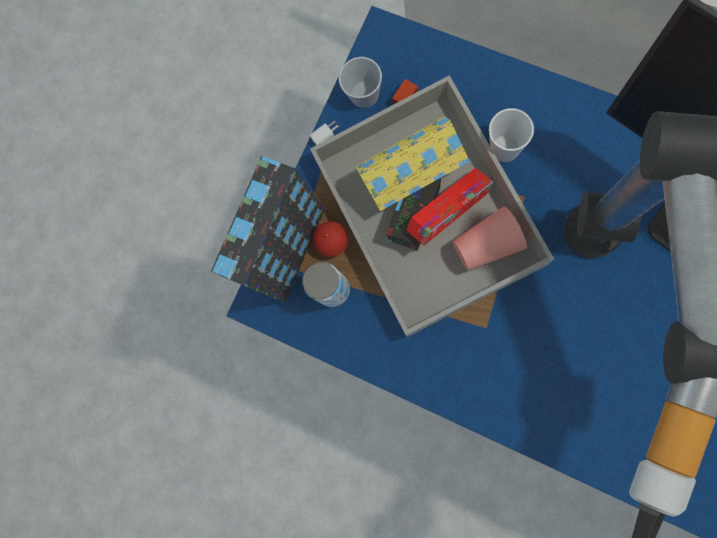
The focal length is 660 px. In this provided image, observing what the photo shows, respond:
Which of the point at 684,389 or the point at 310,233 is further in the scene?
the point at 310,233

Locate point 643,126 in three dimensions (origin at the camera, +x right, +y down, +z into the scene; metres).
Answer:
(0.472, -0.235, 1.098)

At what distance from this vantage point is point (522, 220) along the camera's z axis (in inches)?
49.02

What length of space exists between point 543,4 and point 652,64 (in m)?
0.54

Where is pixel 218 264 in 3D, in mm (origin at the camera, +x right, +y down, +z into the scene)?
(-219, -8, 1039)

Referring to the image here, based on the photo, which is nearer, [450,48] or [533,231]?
[533,231]

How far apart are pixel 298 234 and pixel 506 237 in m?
0.38

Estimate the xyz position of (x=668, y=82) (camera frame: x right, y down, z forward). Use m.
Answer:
(0.442, -0.267, 0.948)

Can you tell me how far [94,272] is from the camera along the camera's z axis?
85.48 inches

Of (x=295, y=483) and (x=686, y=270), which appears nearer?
(x=686, y=270)

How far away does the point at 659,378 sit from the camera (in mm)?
1216

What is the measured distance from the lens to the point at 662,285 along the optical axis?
1.24 meters

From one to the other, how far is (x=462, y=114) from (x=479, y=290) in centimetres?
34.0

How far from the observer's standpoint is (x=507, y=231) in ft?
3.92

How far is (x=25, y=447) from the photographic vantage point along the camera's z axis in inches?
83.21

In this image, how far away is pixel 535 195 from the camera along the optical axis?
50.74 inches

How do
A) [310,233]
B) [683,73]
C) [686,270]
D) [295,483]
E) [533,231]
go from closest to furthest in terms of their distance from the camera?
[686,270], [683,73], [533,231], [310,233], [295,483]

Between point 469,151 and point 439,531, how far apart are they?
3.865 feet

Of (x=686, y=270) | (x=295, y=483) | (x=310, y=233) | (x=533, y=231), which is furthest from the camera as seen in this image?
(x=295, y=483)

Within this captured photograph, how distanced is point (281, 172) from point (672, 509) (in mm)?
706

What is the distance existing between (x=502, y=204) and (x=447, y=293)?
20.3 cm

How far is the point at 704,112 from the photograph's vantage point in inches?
37.44

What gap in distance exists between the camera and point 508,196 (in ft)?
4.12
